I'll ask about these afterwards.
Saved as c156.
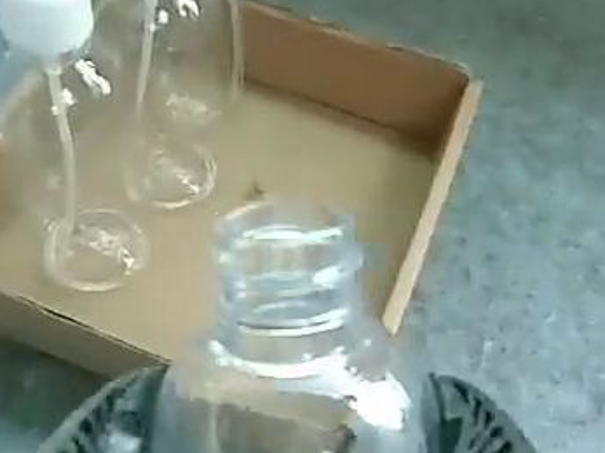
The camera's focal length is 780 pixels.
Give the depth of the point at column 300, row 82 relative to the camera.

I'd estimate 33.3 cm.

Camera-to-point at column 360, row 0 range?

Close to 38.4 cm.

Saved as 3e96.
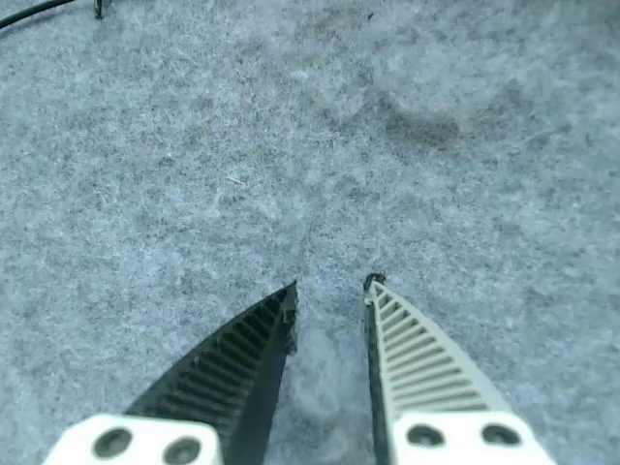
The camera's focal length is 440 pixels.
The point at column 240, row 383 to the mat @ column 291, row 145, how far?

Estimated: 7.3 cm.

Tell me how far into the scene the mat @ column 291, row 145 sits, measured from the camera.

Somewhere near 13.6 cm.

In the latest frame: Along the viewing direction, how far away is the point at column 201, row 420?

Depth: 8.3 cm.

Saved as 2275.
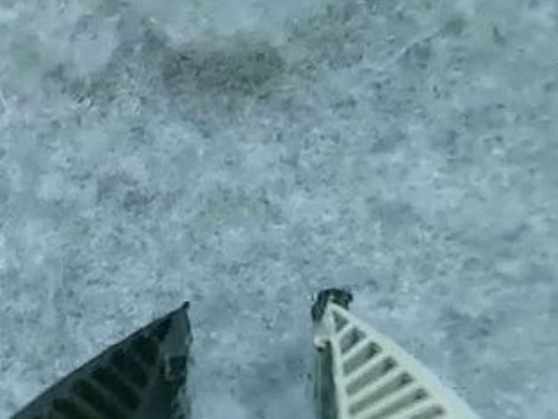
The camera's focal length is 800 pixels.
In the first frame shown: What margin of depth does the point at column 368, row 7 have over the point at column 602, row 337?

The point at column 368, row 7 sits 9.7 cm further back.

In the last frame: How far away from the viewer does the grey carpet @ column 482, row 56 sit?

I'd say 12.7 cm.

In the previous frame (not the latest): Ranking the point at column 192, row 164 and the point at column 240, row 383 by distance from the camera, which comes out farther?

The point at column 192, row 164 lies farther out.

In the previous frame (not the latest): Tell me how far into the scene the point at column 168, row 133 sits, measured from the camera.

Depth: 14.6 cm.

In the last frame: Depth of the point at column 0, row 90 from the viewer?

14.0 cm.

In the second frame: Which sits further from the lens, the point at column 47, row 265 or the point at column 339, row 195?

The more distant is the point at column 47, row 265.

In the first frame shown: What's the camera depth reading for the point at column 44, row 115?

That's 22.3 cm.

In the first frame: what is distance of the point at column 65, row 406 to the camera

It's about 25.3 cm away.

